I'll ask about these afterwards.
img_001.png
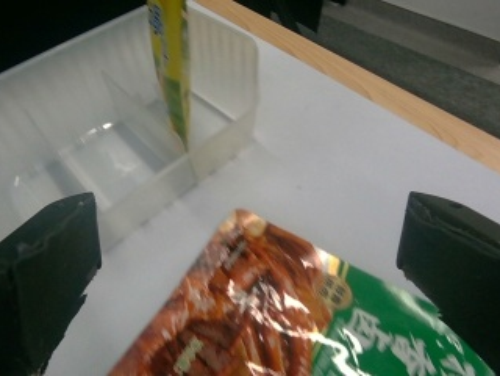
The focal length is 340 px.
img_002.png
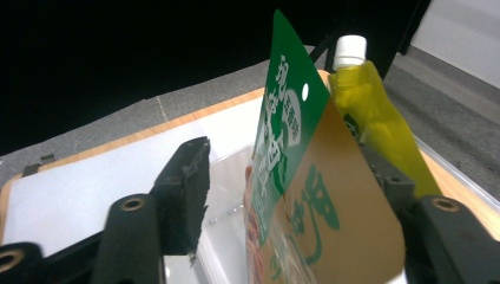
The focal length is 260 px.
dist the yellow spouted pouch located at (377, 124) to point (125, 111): 149.7 centimeters
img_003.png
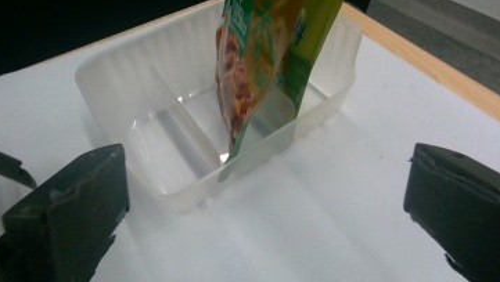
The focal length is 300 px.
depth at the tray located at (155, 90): 32.2 centimeters
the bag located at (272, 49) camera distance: 18.6 centimeters
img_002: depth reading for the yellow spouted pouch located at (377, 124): 13.5 centimeters
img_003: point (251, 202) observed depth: 27.4 centimeters
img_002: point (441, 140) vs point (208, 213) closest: point (208, 213)
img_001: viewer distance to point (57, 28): 105.2 centimeters
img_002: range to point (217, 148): 39.1 centimeters
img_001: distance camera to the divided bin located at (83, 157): 31.9 centimeters
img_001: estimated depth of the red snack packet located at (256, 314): 22.1 centimeters
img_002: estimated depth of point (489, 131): 120.1 centimeters
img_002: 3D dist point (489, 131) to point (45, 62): 193.0 centimeters
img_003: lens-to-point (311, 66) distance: 22.1 centimeters
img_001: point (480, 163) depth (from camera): 30.6 centimeters
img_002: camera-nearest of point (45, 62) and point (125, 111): point (45, 62)
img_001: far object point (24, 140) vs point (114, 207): point (24, 140)
